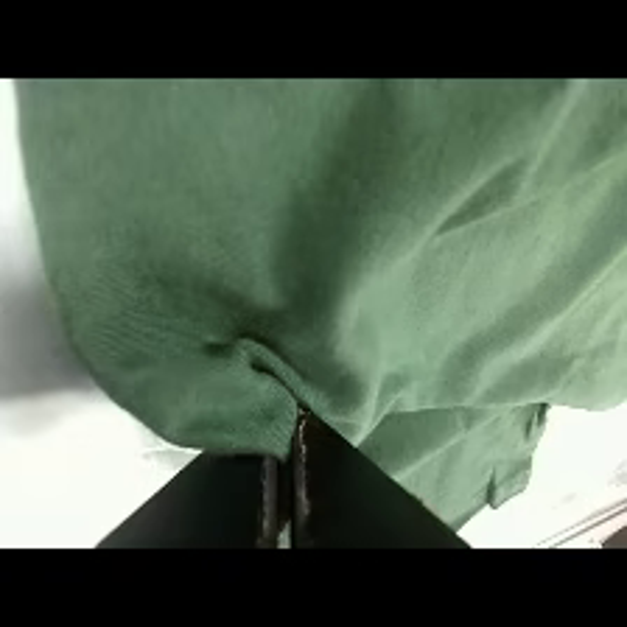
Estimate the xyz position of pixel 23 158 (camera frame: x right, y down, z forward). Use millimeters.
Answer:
(-43, -27, 108)

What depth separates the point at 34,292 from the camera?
12.7cm

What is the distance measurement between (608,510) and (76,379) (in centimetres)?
60.3

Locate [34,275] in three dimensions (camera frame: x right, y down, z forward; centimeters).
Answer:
(-4.8, -0.9, 12.4)

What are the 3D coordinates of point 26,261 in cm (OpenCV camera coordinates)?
(-4.8, -1.1, 12.2)

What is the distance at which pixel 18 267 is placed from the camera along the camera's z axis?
12.1 cm

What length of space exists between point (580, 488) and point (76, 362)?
453mm

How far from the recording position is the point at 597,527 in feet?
2.079

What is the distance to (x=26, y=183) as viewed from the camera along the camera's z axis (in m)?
0.112

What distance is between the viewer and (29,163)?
0.109 metres

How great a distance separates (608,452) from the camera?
1.551 ft

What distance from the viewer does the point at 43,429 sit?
151 mm

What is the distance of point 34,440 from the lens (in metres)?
0.152

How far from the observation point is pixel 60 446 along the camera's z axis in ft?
0.516
